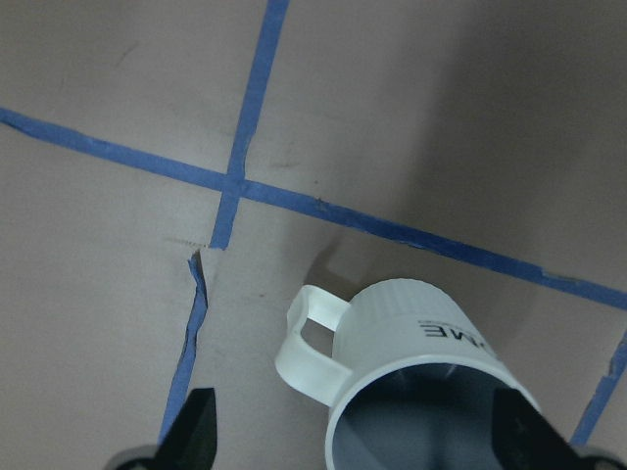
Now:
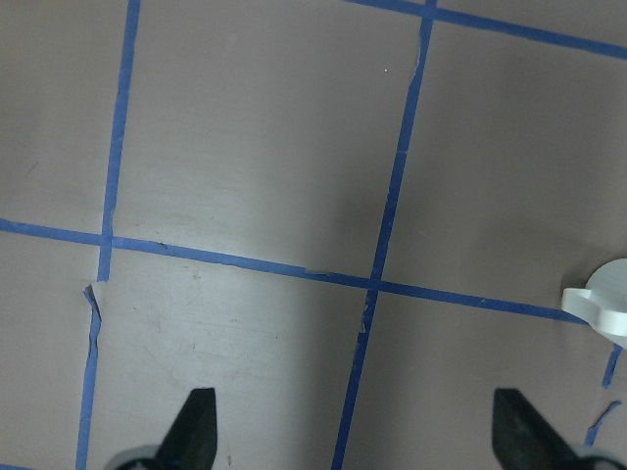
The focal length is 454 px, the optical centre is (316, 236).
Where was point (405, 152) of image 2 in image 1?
out of view
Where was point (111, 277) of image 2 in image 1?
[232, 243]
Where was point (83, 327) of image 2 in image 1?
[180, 314]
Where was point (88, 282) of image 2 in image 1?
[196, 247]
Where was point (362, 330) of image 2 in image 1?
[609, 374]
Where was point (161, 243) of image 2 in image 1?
[319, 199]
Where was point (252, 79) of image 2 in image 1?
out of view
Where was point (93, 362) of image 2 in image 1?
[187, 367]
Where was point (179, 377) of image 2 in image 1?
[312, 405]
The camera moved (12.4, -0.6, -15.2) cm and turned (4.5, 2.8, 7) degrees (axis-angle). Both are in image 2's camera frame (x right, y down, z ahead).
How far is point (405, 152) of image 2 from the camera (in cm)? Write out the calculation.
In image 1: out of view, so can't triangulate
Estimated depth ≈ 39.5 cm
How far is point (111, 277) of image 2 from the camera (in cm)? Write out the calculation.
In image 1: (232, 243)
Lens distortion: small
Without the rotation = (232, 243) rotated by (-4.5, -2.8, -7) degrees = (212, 291)
Parallax in x = 212 − 111 = 101 px
Pixels from centre = 212 − 316 = -104 px
Depth = (focal length × move right − pixels from centre × move ahead) ÷ parallax = (454 × 12.4 − (-104) × (-15.2)) ÷ 101 = (5629.6 − 1580.8) ÷ 101 = 4048.8 ÷ 101 = 40.1 cm
